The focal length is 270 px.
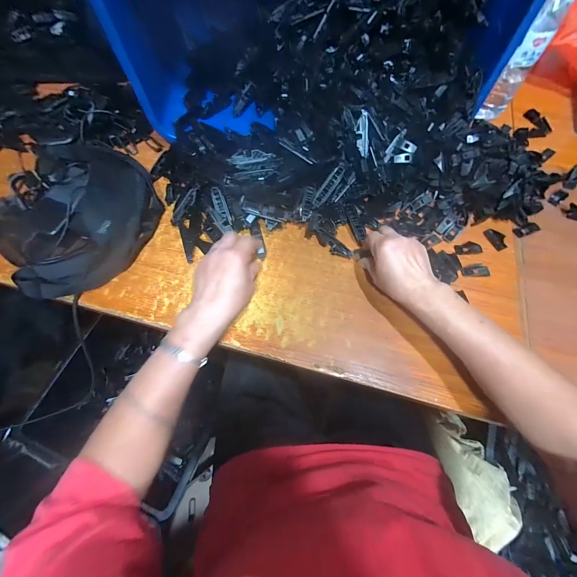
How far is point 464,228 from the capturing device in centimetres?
46.6

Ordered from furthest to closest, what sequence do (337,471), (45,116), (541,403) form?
(45,116) > (337,471) > (541,403)

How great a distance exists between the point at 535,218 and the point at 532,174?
9.1 centimetres

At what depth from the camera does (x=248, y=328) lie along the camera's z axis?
0.41m

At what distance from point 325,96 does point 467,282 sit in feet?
1.34

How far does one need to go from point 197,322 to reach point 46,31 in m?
0.92

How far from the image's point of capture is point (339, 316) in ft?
1.35

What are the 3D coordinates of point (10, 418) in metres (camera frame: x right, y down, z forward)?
(-0.608, 0.285, 0.588)

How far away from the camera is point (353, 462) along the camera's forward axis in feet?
1.26

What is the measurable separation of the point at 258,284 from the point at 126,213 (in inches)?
10.08

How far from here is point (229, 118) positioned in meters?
0.55

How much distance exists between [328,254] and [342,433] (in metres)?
0.32

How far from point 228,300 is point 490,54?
56.8 cm

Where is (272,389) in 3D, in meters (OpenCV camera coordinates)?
(-0.030, 0.185, 0.494)

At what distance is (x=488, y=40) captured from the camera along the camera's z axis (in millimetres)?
432

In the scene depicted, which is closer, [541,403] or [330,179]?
[541,403]

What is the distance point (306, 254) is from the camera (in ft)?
1.50

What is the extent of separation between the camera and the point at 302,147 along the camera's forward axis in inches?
17.48

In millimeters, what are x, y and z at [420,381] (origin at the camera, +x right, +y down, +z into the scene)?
(183, 128, 373)

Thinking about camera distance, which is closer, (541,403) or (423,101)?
(541,403)

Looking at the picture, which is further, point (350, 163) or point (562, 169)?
point (562, 169)

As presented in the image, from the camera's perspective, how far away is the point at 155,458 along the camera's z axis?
282 mm

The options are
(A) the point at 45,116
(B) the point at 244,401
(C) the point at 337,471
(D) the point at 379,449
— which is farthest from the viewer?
(A) the point at 45,116
